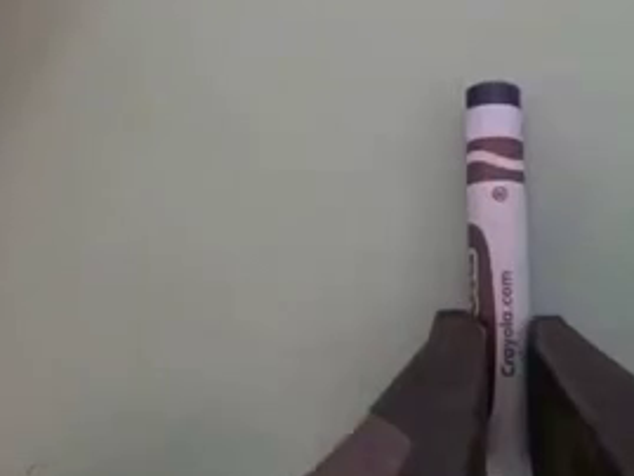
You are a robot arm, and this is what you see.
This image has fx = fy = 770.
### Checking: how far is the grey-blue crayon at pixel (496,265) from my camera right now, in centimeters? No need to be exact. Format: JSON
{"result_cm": 10}

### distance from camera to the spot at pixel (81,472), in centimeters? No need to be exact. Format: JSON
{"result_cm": 11}

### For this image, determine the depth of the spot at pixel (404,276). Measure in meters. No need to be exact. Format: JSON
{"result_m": 0.10}

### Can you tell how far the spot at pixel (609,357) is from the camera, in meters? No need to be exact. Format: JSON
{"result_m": 0.09}

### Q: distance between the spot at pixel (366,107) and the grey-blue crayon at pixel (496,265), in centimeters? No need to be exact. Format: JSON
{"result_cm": 3}

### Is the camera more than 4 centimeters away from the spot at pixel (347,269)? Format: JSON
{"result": true}

